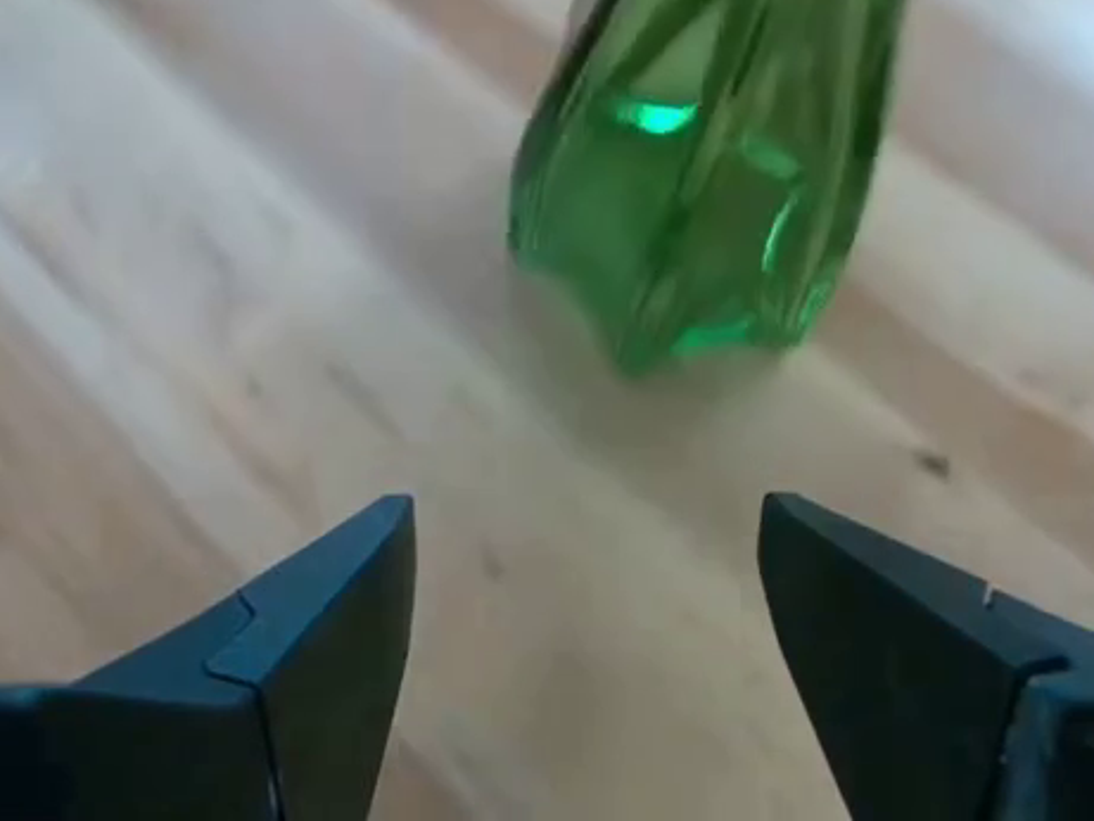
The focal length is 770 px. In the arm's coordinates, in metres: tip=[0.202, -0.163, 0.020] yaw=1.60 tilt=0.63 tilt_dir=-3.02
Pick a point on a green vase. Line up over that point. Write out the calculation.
Green vase: at (746, 238)
Spot straight below the gripper: (598, 548)
Gap right in the picture ≈ 0.024 m
Gap up in the picture ≈ 0.047 m
Picture right, in the arm's axes = (cos(yaw), sin(yaw)) = (cos(1.60), sin(1.60)) = (-0.029, 1.000)
Picture up, in the arm's axes = (-sin(yaw), cos(yaw)) = (-1.000, -0.029)
Move = gap right × picture right + gap up × picture up = 0.024 × (-0.029, 1.000) + 0.047 × (-1.000, -0.029) = (-0.048, 0.023) m
New position = tip + move = (0.202, -0.163) + (-0.048, 0.023) = (0.154, -0.140) m
Distance to move = √((-0.048)² + 0.023²) = 0.053 m
Lined up before moving (within 0.02 m)? 0.053 ≥ 0.02, so no
